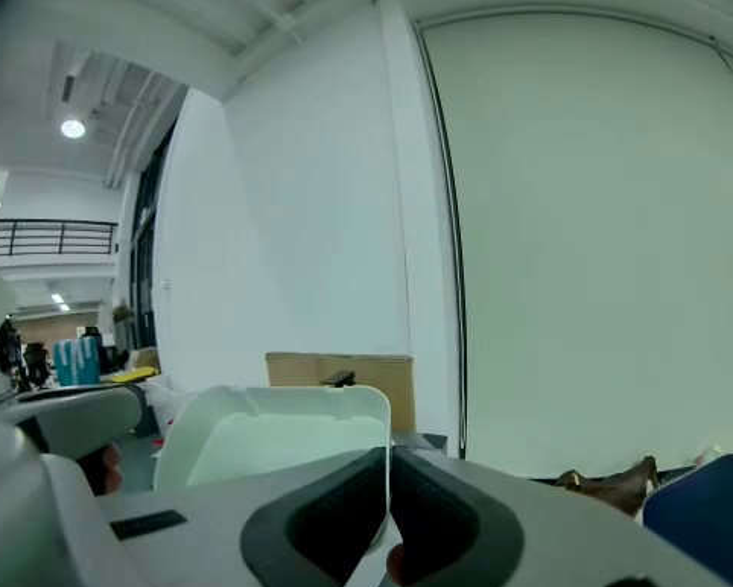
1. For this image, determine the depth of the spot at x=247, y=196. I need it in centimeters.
about 102.6 cm
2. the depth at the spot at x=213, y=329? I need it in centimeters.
about 113.0 cm
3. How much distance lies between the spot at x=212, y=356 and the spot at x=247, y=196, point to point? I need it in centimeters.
about 85.6 cm
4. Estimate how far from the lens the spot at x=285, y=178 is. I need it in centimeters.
about 90.0 cm
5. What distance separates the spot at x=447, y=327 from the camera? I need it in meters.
about 0.557 m
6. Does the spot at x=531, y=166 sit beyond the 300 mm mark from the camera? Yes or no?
yes
